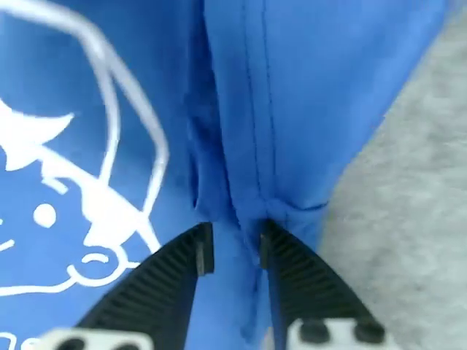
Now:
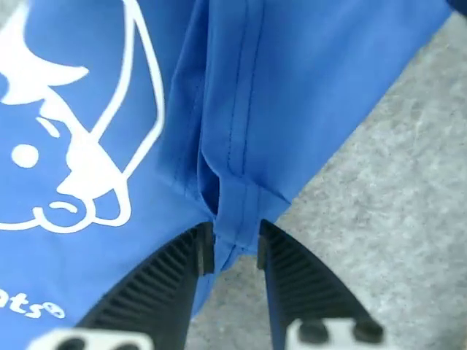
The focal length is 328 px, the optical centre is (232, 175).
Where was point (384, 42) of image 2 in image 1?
out of view
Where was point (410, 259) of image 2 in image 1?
out of view
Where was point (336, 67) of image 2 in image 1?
out of view
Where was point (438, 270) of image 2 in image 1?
out of view
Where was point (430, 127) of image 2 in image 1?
out of view
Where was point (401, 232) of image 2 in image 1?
out of view
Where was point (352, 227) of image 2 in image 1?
[432, 167]
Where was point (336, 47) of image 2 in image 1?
out of view
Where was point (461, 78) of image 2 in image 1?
out of view
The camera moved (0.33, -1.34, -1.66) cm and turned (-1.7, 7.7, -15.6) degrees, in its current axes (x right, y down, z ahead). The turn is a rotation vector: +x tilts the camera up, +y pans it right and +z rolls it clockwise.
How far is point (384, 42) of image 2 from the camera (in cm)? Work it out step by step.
Match in image 1: out of view, so can't triangulate
Depth by eye ≈ 12.1 cm
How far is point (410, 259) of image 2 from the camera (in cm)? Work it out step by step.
Match in image 1: out of view, so can't triangulate
Depth by eye ≈ 17.6 cm
